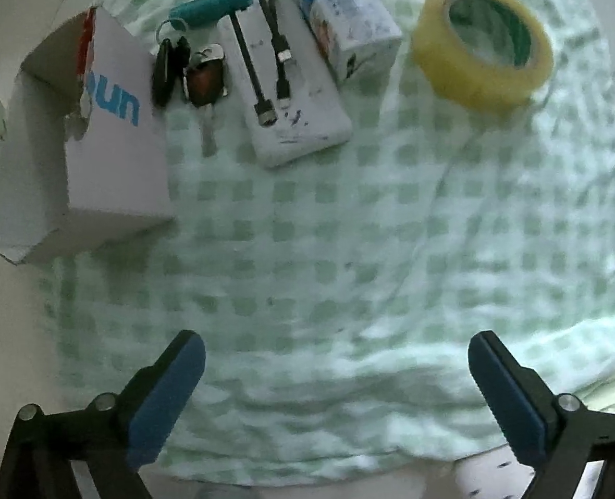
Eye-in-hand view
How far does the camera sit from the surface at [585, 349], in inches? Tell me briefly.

The z-distance from the camera to the surface at [585, 349] is 7.3 inches.

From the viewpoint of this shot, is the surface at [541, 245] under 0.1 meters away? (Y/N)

N

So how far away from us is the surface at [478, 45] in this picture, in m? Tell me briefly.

The distance between the lens and the surface at [478, 45] is 0.199 meters.

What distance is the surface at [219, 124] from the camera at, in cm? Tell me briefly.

From the viewpoint of this photo, the surface at [219, 124] is 21.9 centimeters away.

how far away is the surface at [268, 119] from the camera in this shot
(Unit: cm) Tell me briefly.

From the viewpoint of this photo, the surface at [268, 119] is 20.2 centimeters away.

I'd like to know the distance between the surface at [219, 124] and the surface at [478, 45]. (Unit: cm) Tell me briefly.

The distance of the surface at [219, 124] from the surface at [478, 45] is about 22.0 centimeters.

